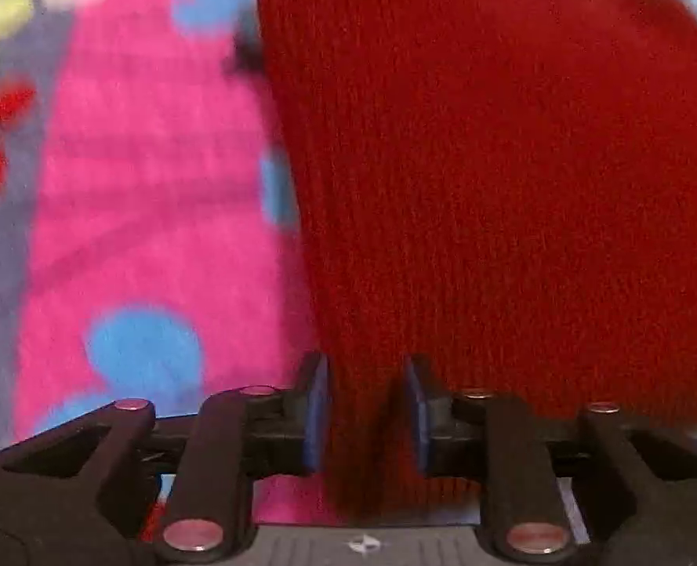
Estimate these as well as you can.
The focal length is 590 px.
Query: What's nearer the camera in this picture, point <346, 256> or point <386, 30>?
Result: It's point <346, 256>.
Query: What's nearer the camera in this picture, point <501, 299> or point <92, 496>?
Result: It's point <92, 496>.
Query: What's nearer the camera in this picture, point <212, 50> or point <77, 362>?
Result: It's point <77, 362>.
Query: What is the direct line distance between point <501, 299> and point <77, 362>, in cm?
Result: 15.4 centimetres or so.
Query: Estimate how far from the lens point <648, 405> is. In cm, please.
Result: It's about 21.0 centimetres away.
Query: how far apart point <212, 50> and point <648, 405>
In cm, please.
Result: Straight line: 25.4 centimetres.
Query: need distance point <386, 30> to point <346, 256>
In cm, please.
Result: Looks like 12.3 centimetres.
